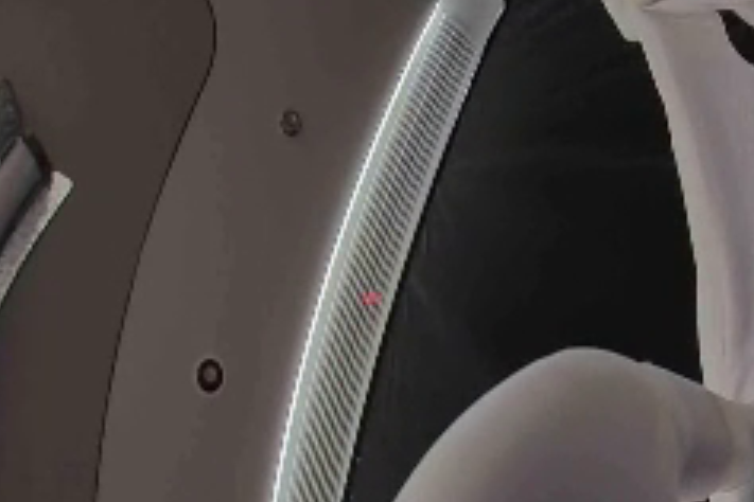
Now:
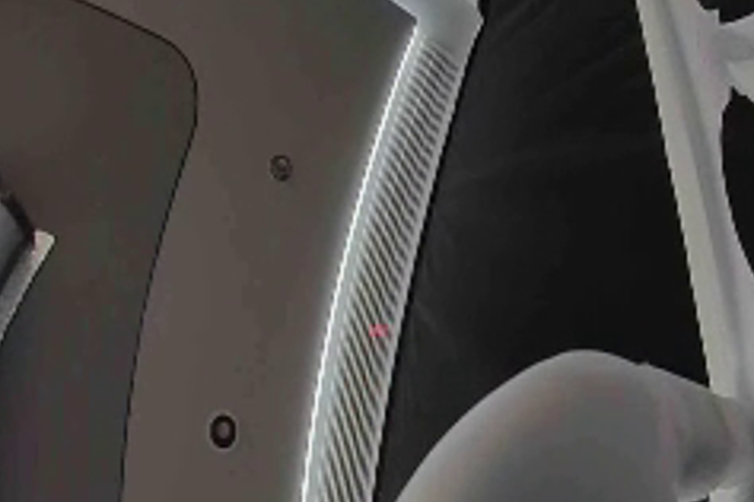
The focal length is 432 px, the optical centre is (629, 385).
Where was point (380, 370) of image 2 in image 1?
[369, 337]
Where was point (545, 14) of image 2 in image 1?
[566, 12]
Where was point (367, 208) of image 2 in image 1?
[372, 175]
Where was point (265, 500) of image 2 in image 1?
[245, 452]
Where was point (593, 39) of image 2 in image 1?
[610, 48]
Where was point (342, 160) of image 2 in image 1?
[351, 125]
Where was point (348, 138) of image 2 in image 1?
[360, 104]
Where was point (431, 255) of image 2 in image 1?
[430, 233]
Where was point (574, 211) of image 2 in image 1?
[574, 216]
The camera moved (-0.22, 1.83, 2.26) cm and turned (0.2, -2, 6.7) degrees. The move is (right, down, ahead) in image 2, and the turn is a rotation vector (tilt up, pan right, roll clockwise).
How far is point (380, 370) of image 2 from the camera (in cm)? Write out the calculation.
Match in image 1: (369, 337)
Lens distortion: too large to triangulate
Depth ≈ 116.4 cm
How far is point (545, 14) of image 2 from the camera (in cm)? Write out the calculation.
Match in image 1: (566, 12)
Lens distortion: too large to triangulate
Depth ≈ 102.8 cm
